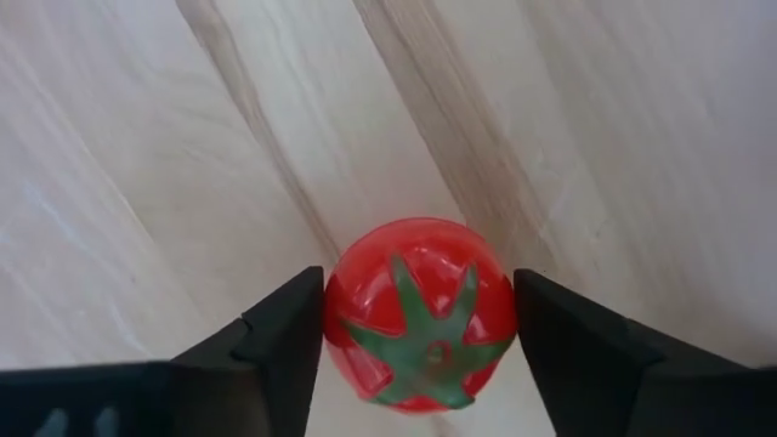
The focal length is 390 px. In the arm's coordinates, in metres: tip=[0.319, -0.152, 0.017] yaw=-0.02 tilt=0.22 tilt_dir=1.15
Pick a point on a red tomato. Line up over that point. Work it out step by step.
Red tomato: pixel (419, 316)
Spot straight below the gripper: (428, 291)
Error right in the image ≈ -0.005 m
Error up in the image ≈ -0.001 m
Image right, in the arm's axes = (cos(yaw), sin(yaw)) = (cos(-0.02), sin(-0.02)) = (1.000, -0.020)
Image up, in the arm's axes = (-sin(yaw), cos(yaw)) = (0.020, 1.000)
Move = error right × image right + error up × image up = -0.005 × (1.000, -0.020) + (-0.001) × (0.020, 1.000) = (-0.005, -0.001) m
New position = tip + move = (0.319, -0.152) + (-0.005, -0.001) = (0.314, -0.153) m
Distance to move = √((-0.005)² + (-0.001)²) = 0.005 m
Lined up before moving (within 0.02 m)? 0.005 < 0.02, so yes
